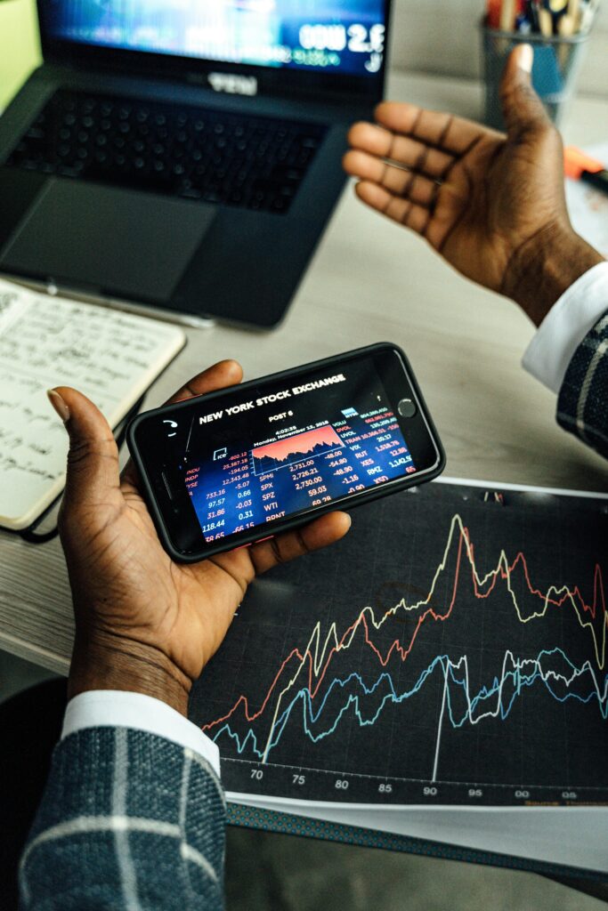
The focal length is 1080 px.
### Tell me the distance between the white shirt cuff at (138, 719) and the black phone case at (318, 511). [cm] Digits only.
13.1

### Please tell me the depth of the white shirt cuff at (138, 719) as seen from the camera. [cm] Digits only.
48.5

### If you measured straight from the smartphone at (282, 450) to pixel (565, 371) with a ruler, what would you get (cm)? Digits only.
16.3

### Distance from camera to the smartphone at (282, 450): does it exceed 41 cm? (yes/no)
Yes.

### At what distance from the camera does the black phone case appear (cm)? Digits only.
53.3

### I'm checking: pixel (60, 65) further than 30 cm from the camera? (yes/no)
Yes.

